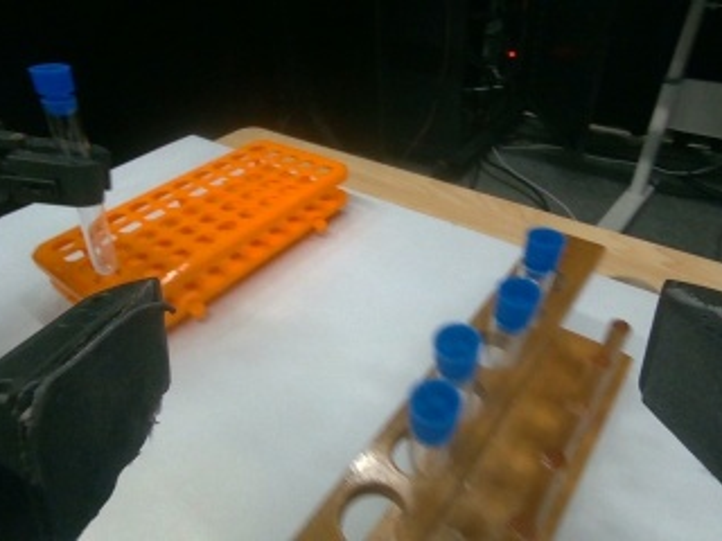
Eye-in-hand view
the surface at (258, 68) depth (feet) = 5.2
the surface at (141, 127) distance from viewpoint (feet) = 4.1
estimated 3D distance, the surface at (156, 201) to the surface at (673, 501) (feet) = 1.3
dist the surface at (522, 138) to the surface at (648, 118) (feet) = 1.5
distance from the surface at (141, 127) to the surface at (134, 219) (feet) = 3.3
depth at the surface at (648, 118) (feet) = 6.3
